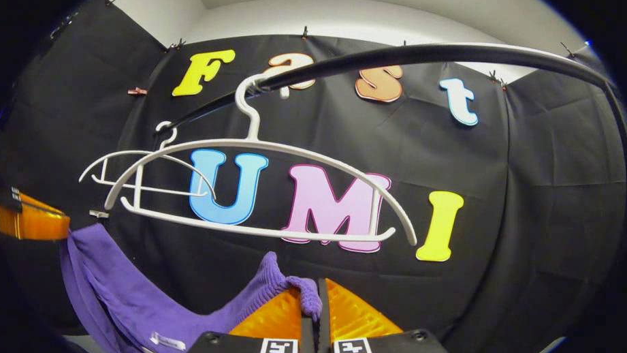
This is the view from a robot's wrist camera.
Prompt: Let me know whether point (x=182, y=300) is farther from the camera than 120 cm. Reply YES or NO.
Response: NO

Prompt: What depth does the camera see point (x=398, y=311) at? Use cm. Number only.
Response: 66.5

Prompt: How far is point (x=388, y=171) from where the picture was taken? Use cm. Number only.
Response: 73.4

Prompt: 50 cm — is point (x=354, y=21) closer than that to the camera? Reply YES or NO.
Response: NO

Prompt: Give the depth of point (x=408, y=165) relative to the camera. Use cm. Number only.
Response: 73.5

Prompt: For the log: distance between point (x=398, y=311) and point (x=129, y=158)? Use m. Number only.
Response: 1.397

